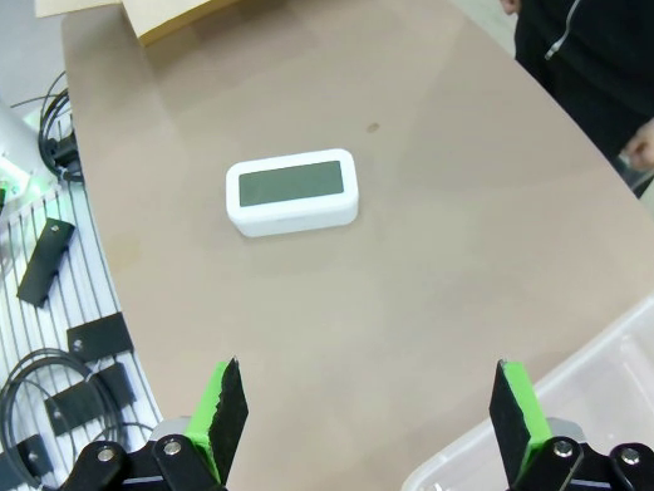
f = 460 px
What's the camera's distance to the bin at (618, 421) (inches)? Return JSON.
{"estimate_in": 12.9}

What's the straight distance from the point at (186, 171) over to the point at (531, 322) (inches)? Return JSON.
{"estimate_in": 15.4}

how far between the point at (104, 202) and the bin at (618, 421)
In inches, please. Return JSON.
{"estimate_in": 23.1}

Relative to the camera, is the point at (531, 322) farther off than the point at (104, 202)? Return JSON.
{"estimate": false}

Identify whichever of the point at (355, 312) and the point at (186, 171) lies farther from the camera. Return JSON.
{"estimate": "point at (186, 171)"}

Estimate how far from the lens the point at (19, 481) is. In inches, please. Return JSON.
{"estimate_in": 18.9}

Any idea how far the point at (19, 481) is from the point at (397, 153) (inches)? Return JSON.
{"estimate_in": 26.1}

Compute the norm of the vector from the point at (260, 259) to the point at (355, 312). In inches, please. Return JSON.
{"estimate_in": 4.2}

